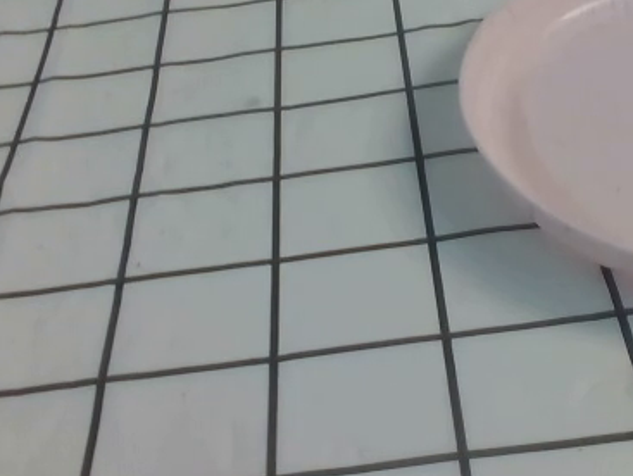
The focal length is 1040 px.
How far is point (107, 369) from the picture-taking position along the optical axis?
301 mm

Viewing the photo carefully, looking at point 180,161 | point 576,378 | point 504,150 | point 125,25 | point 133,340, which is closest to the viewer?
point 576,378

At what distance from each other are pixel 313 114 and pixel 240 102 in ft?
0.10

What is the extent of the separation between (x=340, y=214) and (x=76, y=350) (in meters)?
0.09

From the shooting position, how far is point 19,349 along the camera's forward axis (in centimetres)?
31.3

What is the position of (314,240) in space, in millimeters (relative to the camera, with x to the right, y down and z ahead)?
(-1, 1, 327)

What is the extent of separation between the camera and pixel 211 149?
370 millimetres

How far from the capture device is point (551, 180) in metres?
0.33

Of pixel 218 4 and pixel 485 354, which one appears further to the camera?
pixel 218 4

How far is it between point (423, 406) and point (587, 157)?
10.8 cm

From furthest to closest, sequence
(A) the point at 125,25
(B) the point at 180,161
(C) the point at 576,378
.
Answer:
(A) the point at 125,25 > (B) the point at 180,161 > (C) the point at 576,378

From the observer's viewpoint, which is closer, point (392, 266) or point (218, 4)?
point (392, 266)

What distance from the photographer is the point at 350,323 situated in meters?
0.30

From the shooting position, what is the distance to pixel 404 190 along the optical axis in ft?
1.10

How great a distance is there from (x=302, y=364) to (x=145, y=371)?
0.04m

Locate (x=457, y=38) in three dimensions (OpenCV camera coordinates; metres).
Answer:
(0.054, -0.076, 0.397)

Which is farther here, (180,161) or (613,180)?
(180,161)

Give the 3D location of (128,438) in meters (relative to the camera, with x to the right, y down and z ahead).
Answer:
(-0.050, 0.053, 0.282)

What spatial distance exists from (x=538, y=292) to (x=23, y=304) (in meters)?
0.16

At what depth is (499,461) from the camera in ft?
0.84

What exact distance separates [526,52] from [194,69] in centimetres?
12.9

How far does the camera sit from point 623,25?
381mm

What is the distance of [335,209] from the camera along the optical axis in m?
0.34
